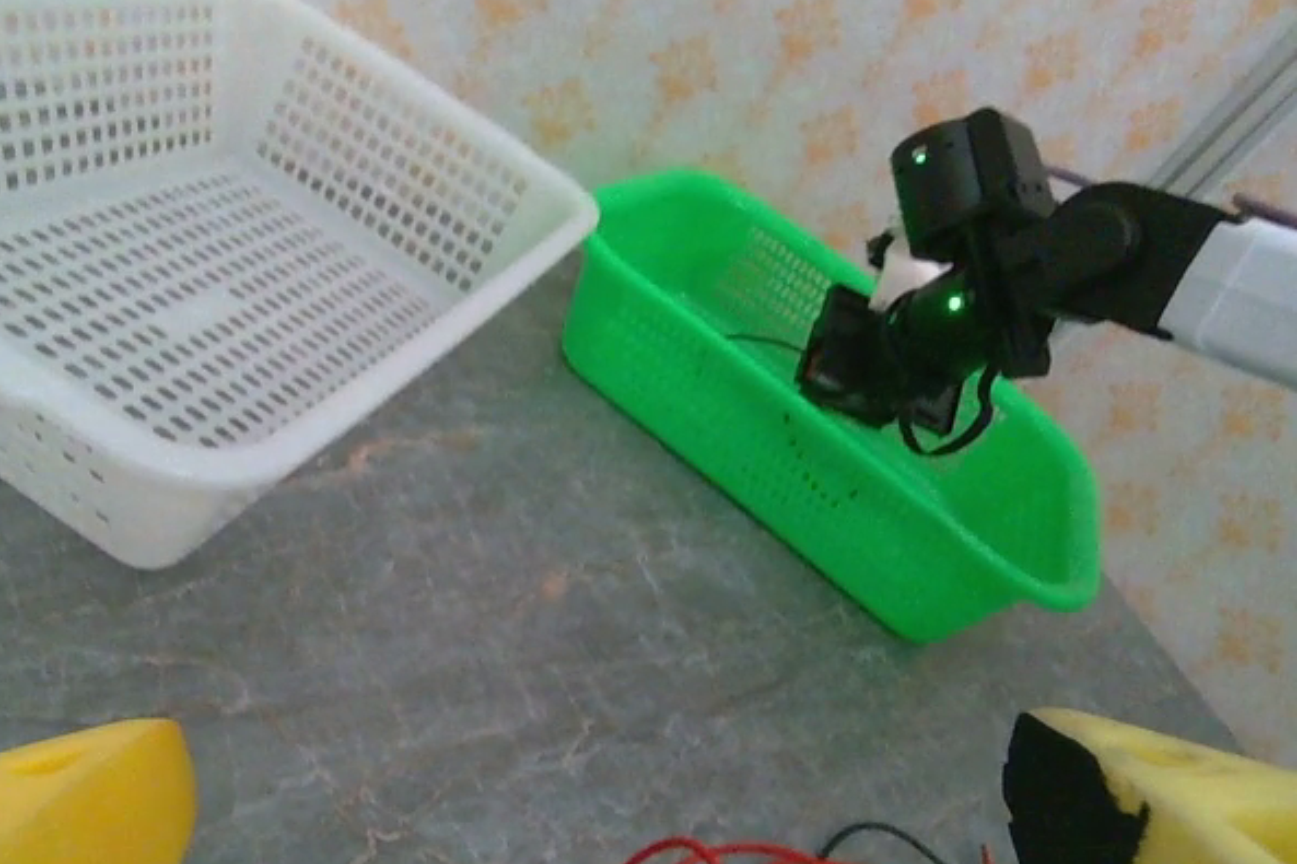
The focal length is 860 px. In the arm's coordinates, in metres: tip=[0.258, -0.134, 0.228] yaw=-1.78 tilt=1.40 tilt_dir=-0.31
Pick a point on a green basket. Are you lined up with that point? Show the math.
Green basket: at (943, 541)
Spot straight below the gripper: below the picture
Offset right in the picture ≈ 0.274 m
Offset up in the picture ≈ 0.278 m
Picture right, in the arm's axes = (cos(yaw), sin(yaw)) = (cos(-1.78), sin(-1.78)) = (-0.208, -0.978)
Picture up, in the arm's axes = (-sin(yaw), cos(yaw)) = (0.978, -0.208)
Move = offset right · picture right + offset up · picture up = 0.274 · (-0.208, -0.978) + 0.278 · (0.978, -0.208) = (0.215, -0.326) m
New position = tip + move = (0.258, -0.134) + (0.215, -0.326) = (0.473, -0.460) m
Distance to move = √(0.215² + (-0.326)²) = 0.391 m
Lined up (within 0.02 m)? 0.391 ≥ 0.02, so no
